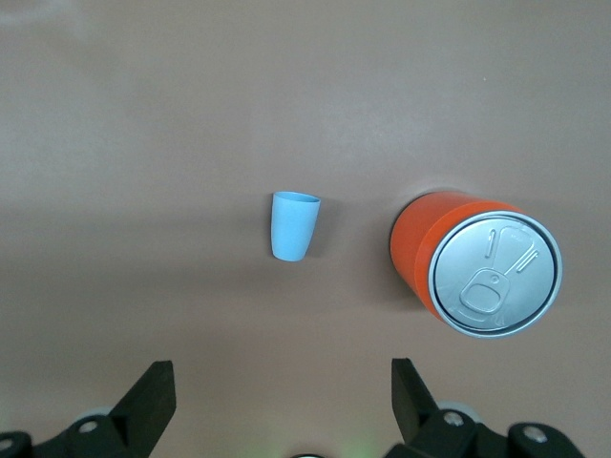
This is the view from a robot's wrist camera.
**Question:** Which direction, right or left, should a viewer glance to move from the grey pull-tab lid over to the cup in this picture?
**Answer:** left

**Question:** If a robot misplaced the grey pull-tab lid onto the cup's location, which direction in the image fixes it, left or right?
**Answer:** right

